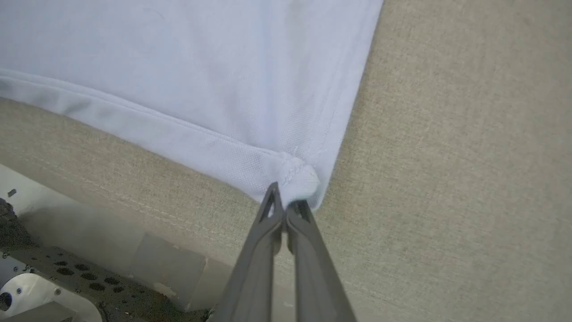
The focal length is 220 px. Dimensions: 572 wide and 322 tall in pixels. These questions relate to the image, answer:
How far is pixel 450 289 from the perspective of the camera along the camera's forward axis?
14.8 cm

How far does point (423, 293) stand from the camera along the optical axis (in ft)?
0.488

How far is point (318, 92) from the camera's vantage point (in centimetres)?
14.5

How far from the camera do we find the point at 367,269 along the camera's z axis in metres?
0.148

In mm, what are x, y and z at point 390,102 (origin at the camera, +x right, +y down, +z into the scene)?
(75, -41, 155)

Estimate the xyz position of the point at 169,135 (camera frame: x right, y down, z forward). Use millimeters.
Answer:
(-75, -15, 141)

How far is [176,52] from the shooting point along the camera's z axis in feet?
0.476

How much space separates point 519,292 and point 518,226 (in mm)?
48

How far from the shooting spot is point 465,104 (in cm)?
16.0

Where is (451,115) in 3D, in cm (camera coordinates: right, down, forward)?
(12.1, -3.2, 15.8)

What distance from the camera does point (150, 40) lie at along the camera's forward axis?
0.476ft

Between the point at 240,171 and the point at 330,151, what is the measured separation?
0.057 meters

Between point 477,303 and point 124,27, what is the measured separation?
12.25 inches

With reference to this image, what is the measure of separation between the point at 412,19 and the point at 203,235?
8.78 inches

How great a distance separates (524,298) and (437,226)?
0.089 meters

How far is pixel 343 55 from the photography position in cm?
14.8

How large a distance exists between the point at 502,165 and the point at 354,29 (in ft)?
0.487

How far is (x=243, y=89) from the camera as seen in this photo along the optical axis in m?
0.145
